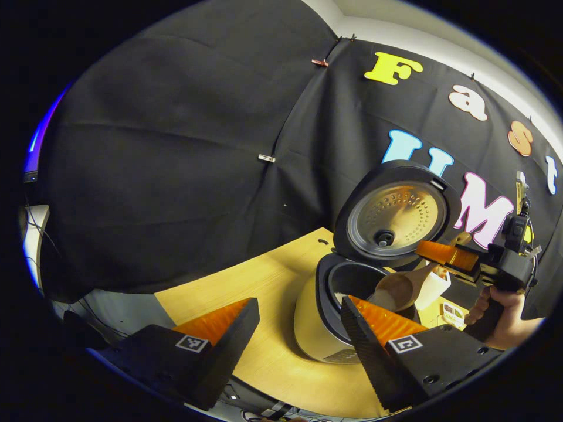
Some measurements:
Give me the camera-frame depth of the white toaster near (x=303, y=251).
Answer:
Not found.
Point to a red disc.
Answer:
Can't see any red disc.
